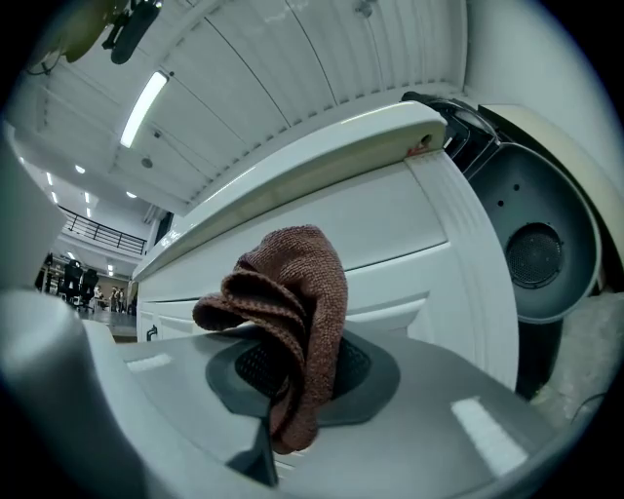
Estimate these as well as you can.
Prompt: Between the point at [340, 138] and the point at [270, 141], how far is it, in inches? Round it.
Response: 103 in.

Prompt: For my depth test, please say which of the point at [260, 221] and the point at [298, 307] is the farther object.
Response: The point at [260, 221].

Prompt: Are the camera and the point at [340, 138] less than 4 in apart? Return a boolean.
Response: False

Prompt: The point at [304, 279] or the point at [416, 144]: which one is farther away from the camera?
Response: The point at [416, 144].

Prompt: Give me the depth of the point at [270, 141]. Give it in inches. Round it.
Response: 83 in.

